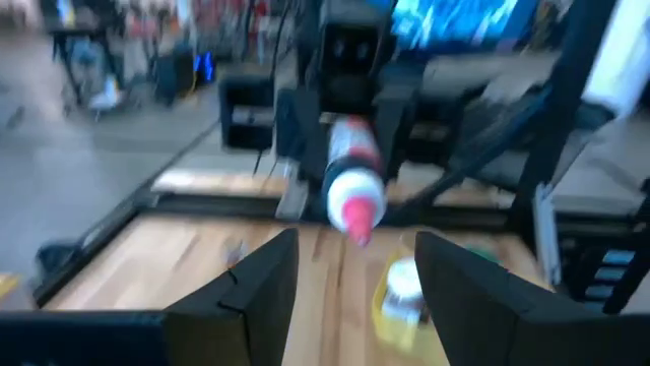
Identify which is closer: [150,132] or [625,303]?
[625,303]

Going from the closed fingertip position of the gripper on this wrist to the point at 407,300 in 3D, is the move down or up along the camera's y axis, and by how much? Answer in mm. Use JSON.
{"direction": "down", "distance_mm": 105}

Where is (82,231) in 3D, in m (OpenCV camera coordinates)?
(-1.466, 0.270, 1.946)

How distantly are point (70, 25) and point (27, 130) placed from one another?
1.151 m

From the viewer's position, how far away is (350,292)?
480 mm

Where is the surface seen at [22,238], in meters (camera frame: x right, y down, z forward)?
(-1.773, 0.303, 1.892)

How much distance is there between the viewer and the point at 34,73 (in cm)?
432.1

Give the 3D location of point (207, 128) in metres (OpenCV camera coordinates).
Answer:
(-1.229, -0.588, 3.355)

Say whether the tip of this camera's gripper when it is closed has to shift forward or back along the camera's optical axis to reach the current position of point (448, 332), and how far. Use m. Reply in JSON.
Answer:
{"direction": "back", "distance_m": 0.025}

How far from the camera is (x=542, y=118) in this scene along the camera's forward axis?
48.3 cm

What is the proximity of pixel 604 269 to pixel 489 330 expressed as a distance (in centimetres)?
71.4

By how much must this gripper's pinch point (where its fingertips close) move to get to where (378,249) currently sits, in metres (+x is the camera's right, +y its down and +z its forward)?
(0.076, 0.089, 0.450)

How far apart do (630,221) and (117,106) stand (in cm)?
441.4

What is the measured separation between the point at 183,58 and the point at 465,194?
4.118 m

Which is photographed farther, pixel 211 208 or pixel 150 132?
pixel 150 132

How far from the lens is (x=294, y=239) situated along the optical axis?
0.328 feet

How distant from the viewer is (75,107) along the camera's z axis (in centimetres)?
381.6

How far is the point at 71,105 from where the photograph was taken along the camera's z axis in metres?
3.827

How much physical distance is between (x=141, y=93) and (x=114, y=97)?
350mm

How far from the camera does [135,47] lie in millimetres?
3875

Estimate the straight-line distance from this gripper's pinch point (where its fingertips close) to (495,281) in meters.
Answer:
0.047

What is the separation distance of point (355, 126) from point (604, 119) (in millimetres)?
948

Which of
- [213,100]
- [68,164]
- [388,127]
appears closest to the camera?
[388,127]

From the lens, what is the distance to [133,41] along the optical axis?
383.9 cm

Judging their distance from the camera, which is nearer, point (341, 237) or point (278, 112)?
point (278, 112)

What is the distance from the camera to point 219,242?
1.895ft

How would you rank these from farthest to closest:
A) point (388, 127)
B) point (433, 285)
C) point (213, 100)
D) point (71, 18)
1. point (213, 100)
2. point (71, 18)
3. point (388, 127)
4. point (433, 285)
